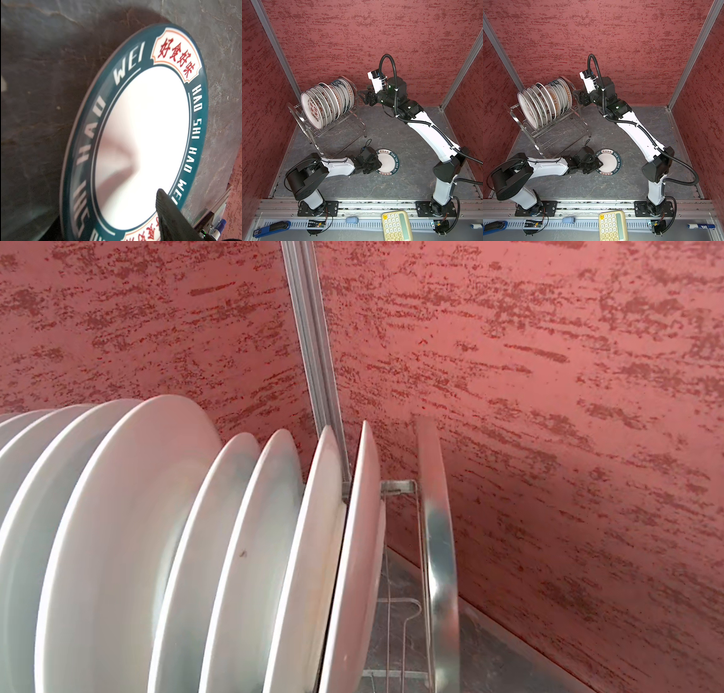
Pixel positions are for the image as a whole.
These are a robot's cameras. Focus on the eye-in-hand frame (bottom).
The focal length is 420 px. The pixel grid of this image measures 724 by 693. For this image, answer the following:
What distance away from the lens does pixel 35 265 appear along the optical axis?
43.5 centimetres

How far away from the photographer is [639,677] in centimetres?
47.4

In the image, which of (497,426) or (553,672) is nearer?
(497,426)

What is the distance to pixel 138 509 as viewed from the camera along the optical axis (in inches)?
7.08

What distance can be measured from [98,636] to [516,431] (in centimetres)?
41.4

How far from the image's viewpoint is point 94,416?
0.203 metres

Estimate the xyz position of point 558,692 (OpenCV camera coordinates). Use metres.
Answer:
(0.246, 0.265, 0.524)

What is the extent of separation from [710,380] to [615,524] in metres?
0.153

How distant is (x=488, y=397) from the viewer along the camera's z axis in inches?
18.54

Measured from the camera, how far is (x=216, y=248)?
54.7cm

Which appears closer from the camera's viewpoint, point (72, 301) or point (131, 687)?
point (131, 687)

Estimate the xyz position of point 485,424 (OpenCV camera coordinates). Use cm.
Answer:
(14.0, -4.5, 49.1)

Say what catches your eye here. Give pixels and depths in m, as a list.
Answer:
- dish rack [439, 578]: 0.182 m

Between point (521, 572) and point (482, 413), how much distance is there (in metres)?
0.204

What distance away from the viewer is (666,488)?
36.6 cm

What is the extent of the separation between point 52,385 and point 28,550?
39.8 cm

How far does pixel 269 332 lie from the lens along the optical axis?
63.3 centimetres

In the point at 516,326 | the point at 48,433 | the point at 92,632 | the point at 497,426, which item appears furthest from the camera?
the point at 497,426
